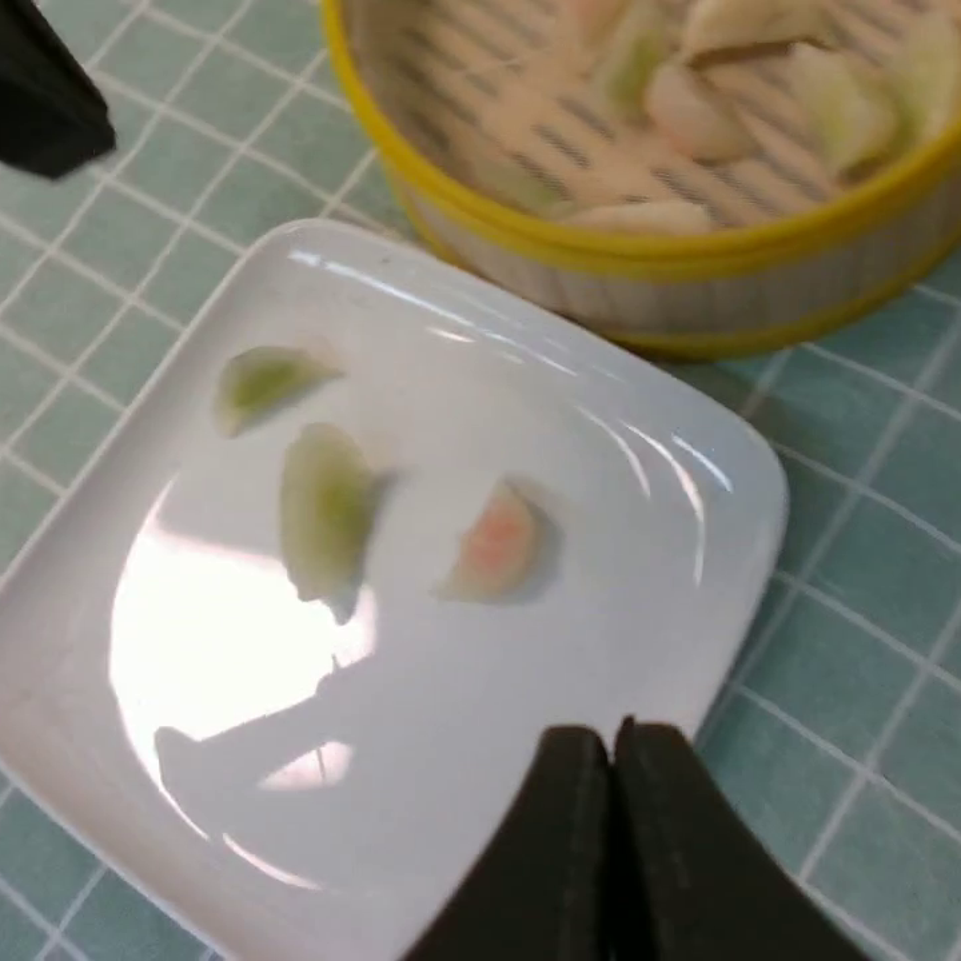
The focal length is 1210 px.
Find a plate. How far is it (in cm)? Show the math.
Location: (267, 742)
Opposite edges: (163, 906), (586, 333)
Size in the image = sqrt((586 - 163)^2 + (906 - 333)^2) = 712 px
Real size ≈ 23.8 cm
Distance from the camera = focal length * real size / size in the image = 1210 * 23.8 / 712 = 40.4 cm
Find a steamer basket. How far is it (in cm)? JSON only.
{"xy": [463, 84], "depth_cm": 46.6}
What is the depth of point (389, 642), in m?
0.419
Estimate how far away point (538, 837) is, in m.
0.091
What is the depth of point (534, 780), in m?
0.102
